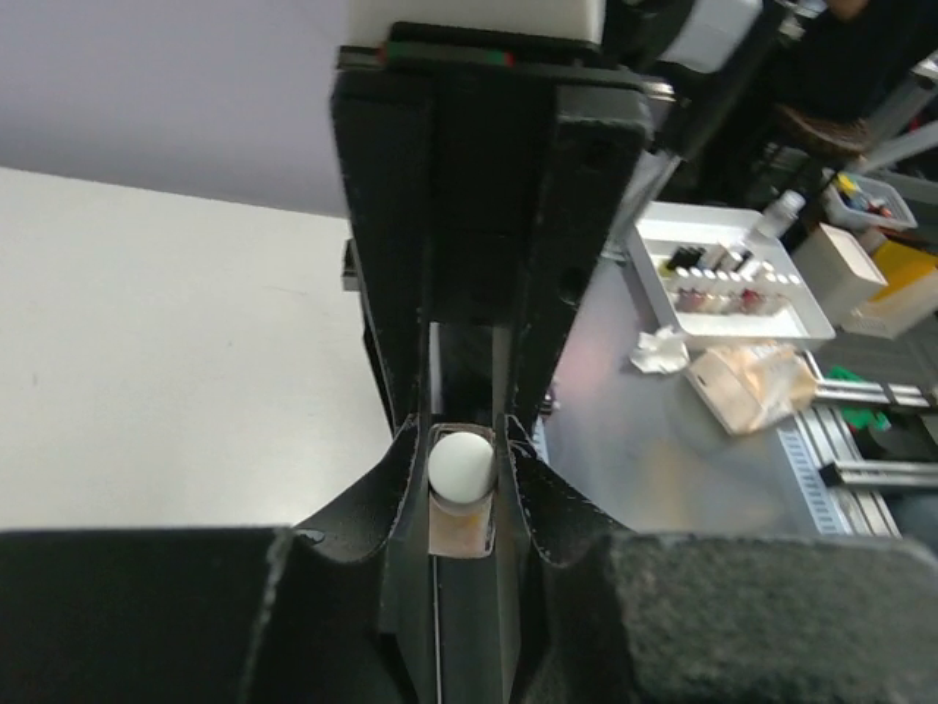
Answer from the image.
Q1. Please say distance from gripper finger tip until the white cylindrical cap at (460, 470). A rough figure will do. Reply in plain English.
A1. Distance from the fingertips to the white cylindrical cap at (460, 470): 2 centimeters.

